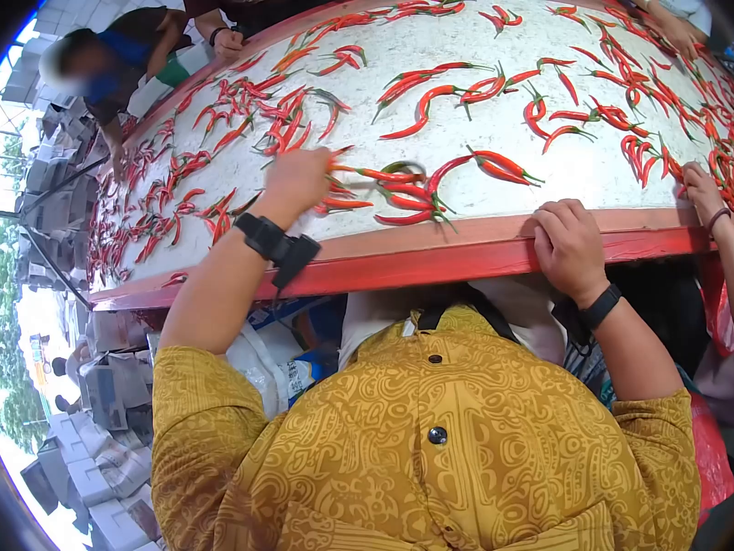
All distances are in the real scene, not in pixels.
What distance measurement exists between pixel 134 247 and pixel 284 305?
0.491 meters

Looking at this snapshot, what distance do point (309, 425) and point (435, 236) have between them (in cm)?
27.3

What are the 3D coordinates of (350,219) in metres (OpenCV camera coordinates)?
(-0.023, -0.080, 0.396)

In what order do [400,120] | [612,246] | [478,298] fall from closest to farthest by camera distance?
[612,246] < [400,120] < [478,298]

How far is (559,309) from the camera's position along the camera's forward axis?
310 millimetres

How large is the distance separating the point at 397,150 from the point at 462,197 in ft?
0.391

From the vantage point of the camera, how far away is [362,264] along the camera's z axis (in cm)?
37.6

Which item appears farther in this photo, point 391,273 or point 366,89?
point 366,89

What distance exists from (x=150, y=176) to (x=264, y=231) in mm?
655

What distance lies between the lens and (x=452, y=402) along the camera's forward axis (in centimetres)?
17.9

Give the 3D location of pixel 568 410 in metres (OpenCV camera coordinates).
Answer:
(0.143, 0.096, 0.147)

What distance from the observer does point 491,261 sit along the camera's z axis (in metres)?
0.323

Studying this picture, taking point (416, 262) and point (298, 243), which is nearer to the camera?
point (298, 243)

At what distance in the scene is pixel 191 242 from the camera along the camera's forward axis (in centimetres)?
49.7

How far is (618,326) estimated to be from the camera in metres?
0.219

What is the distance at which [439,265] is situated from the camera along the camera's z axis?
13.44 inches

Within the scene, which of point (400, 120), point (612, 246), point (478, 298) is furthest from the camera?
point (478, 298)

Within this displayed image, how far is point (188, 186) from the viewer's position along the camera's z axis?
531 mm

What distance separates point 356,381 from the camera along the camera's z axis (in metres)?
0.216

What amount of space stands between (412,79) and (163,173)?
0.644m

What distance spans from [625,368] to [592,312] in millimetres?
84

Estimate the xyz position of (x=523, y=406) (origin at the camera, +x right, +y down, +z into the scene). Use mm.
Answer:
(108, 91, 159)
